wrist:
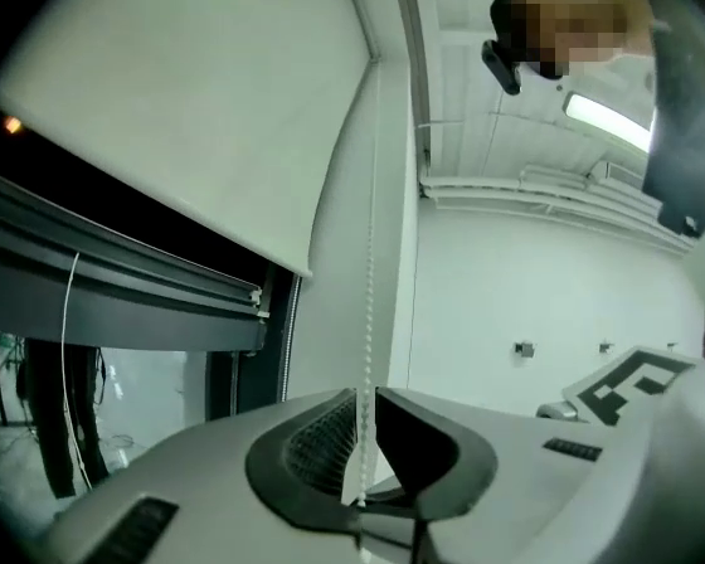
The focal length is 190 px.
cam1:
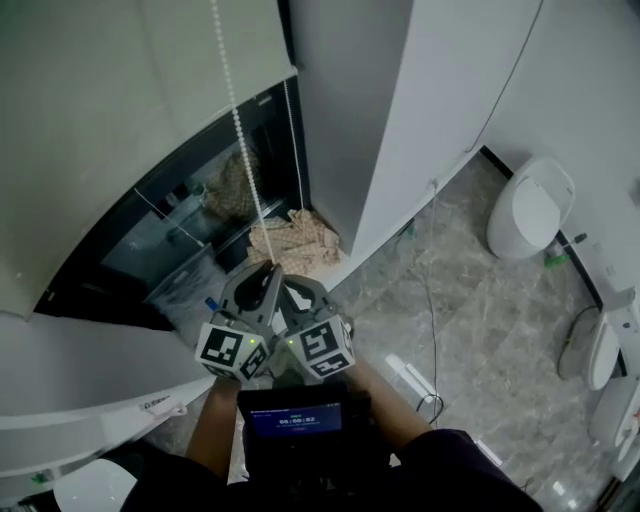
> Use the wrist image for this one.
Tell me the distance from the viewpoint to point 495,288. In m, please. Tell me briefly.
The camera is 1.48 meters from point 495,288.
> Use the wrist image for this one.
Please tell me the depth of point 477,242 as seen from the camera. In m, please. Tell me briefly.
The camera is 1.65 meters from point 477,242.
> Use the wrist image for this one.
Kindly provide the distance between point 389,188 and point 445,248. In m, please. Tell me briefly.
I'd say 1.58 meters.
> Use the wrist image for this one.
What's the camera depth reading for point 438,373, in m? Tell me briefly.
Around 1.48 meters.
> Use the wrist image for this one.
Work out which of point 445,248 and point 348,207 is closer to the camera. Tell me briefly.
That's point 348,207.
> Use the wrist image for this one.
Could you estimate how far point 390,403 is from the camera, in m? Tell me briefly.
It's 0.08 meters away.
